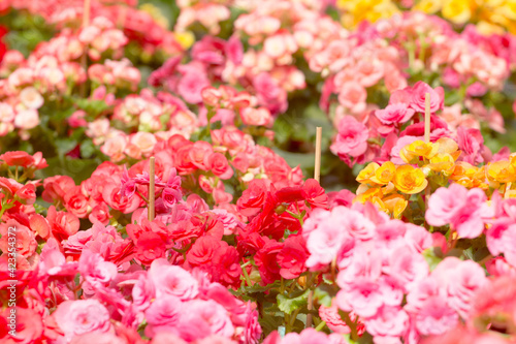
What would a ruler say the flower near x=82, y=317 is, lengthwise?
51 mm.
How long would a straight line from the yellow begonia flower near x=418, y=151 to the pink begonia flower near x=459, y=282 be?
190 mm.
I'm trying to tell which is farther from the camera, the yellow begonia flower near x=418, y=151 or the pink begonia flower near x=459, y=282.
The yellow begonia flower.
